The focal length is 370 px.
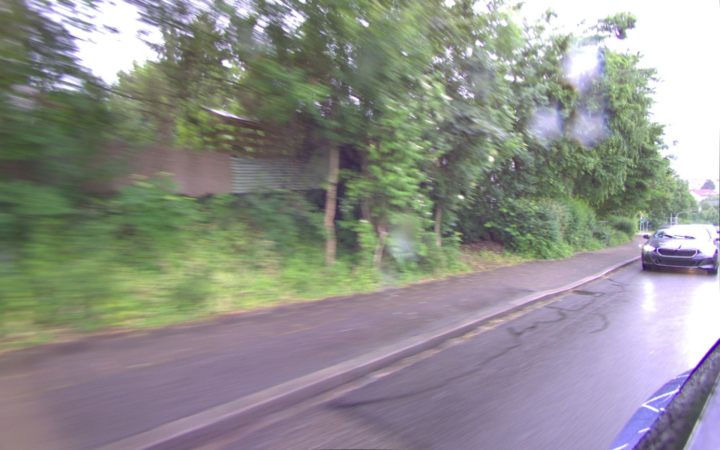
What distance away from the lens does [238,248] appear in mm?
7636

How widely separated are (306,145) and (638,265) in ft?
40.0

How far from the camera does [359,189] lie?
24.0 feet

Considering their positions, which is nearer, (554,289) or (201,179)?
(554,289)

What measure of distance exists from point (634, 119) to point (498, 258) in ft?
37.5

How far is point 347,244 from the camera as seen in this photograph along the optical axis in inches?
389

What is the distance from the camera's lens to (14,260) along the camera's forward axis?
506 centimetres

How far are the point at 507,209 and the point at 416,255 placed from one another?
255 inches

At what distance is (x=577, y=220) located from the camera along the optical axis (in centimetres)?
1564

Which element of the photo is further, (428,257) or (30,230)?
(428,257)

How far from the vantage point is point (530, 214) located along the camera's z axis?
528 inches

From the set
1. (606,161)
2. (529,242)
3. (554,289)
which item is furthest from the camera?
(606,161)

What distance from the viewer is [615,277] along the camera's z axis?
10.3m

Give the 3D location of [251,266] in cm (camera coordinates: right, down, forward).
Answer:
(-200, 85, 719)

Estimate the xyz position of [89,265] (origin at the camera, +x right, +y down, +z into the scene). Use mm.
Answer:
(-3202, 517, 4478)

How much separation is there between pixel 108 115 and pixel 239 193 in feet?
11.6

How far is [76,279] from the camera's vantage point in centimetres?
393

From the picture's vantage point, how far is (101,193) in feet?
23.5

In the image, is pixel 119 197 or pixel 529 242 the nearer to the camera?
pixel 119 197

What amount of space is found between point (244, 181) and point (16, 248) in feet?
15.9

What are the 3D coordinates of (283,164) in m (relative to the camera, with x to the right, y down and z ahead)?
(-1.88, -1.42, 9.76)

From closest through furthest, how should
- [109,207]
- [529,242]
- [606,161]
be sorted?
[109,207] < [529,242] < [606,161]

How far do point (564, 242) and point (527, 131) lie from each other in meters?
4.64
